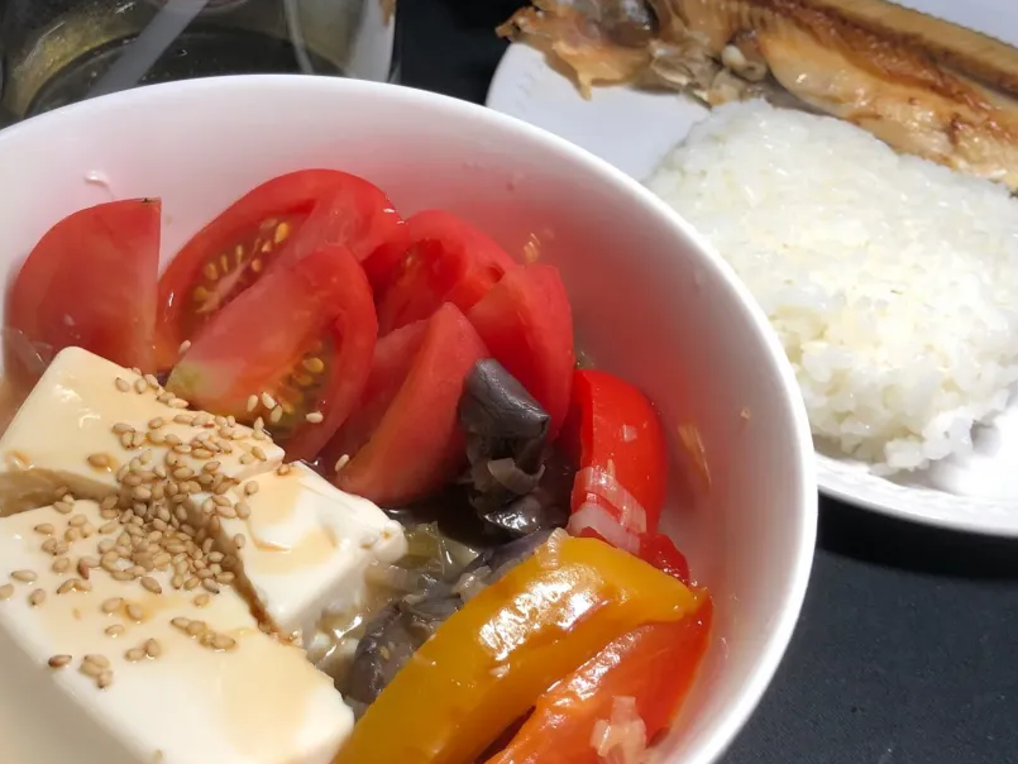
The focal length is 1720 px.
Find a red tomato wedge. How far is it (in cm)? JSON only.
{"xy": [273, 243], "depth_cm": 30.0}
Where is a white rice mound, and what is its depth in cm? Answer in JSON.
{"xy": [871, 276], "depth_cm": 39.6}
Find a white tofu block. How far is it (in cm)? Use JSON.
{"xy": [116, 735], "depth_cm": 24.2}
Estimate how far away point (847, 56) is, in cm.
45.6
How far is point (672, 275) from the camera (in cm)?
28.6
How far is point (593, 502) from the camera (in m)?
0.27
